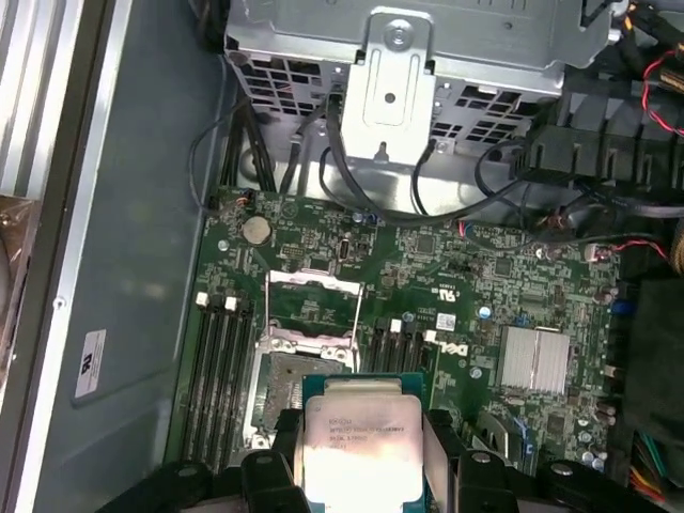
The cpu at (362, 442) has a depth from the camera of 0.153 m.
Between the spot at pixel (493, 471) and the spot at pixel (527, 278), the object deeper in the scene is the spot at pixel (527, 278).
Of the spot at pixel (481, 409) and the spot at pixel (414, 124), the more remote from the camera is the spot at pixel (481, 409).
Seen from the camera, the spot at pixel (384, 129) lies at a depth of 0.232 m.
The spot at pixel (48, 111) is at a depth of 0.344 m.
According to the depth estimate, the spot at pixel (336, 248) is 0.310 m from the camera.
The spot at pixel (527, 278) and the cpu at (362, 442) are 0.207 m apart.
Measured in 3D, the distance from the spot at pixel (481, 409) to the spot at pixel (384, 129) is 0.205 m.
